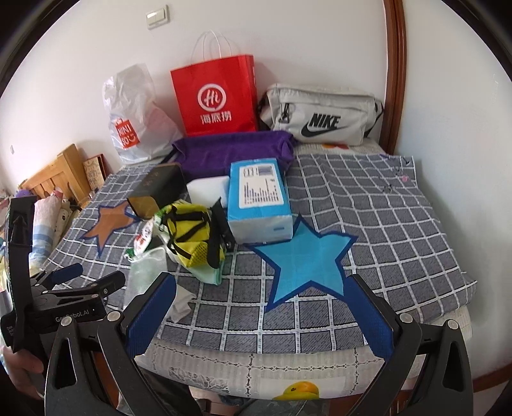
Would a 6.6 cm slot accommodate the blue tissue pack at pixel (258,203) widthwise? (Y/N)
N
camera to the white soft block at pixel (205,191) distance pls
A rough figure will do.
33 cm from the camera.
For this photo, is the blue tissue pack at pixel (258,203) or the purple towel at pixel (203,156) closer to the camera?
That's the blue tissue pack.
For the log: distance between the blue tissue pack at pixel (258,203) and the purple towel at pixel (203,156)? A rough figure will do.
~32 cm
